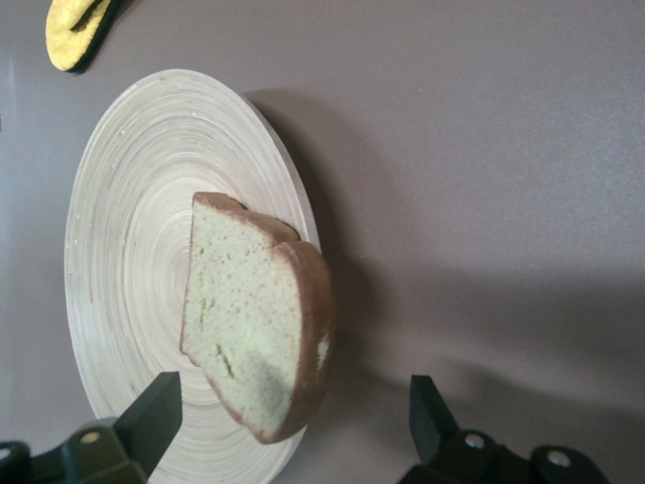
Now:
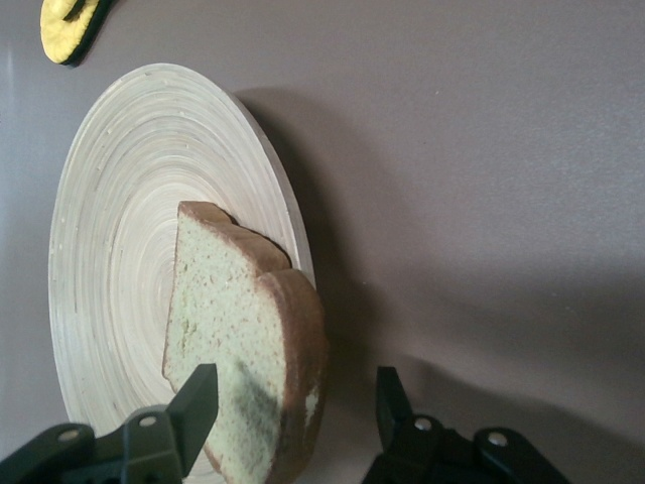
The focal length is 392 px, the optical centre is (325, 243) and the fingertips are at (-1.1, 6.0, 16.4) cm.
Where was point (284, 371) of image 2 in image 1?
[300, 321]
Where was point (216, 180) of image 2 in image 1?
[226, 173]
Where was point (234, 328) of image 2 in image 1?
[252, 295]
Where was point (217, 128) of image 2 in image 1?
[228, 126]
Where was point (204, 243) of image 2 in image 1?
[220, 226]
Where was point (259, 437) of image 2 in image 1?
[278, 383]
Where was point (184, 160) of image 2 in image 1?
[196, 156]
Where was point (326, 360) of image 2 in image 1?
[334, 313]
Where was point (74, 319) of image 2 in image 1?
[90, 309]
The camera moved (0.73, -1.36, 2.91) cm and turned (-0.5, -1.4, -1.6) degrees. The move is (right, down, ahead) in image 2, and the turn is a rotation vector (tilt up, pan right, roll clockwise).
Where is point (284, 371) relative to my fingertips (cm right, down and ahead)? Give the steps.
In image 1: (300, 321)
Lens distortion: small
Corrected for the turn = (300, 321) rotated by (0.5, 1.4, 1.6) degrees = (308, 317)
Parallax in y = 317 - 371 = -54 px
Pixels from centre = 317 - 243 = 74 px
Depth = (focal length * move down - pixels from centre * move ahead) / parallax = (392 * (-1.36) - 74 * 2.91) / (-54) = (-533.12 - 215.34) / (-54) = -748.46 / (-54) = 13.9 cm
Right of the camera = (x - centre x) * depth / focal length = (284 - 325) * 13.9 / 392 = -1.5 cm
Down from the camera = (y - centre y) * depth / focal length = (371 - 243) * 13.9 / 392 = 4.5 cm
From the fingertips = (right, down, depth) - fingertips = (-1.5, 4.5, 13.9) - (-1.1, 6.0, 16.4) = (-0.4, -1.5, -2.5) cm
If I closed now, would that point be between the fingertips? maybe
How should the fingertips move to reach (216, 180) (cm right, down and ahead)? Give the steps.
In image 1: (226, 173)
Lens distortion: small
Corrected for the turn = (226, 173) rotated by (0.5, 1.4, 1.6) degrees = (238, 167)
Parallax in x = 238 - 216 = 22 px
Pixels from centre = 238 - 325 = -87 px
Depth = (focal length * move right - pixels from centre * move ahead) / parallax = (392 * 0.73 - (-87) * 2.91) / 22 = (286.16 - (-253.17)) / 22 = 539.33 / 22 = 24.5 cm
Right of the camera = (x - centre x) * depth / focal length = (216 - 325) * 24.5 / 392 = -6.8 cm
Down from the camera = (y - centre y) * depth / focal length = (180 - 243) * 24.5 / 392 = -3.9 cm
From the fingertips = (right, down, depth) - fingertips = (-6.8, -3.9, 24.5) - (-1.1, 6.0, 16.4) = (-5.7, -9.9, 8.1) cm
If I closed now, would that point be between the fingertips? no
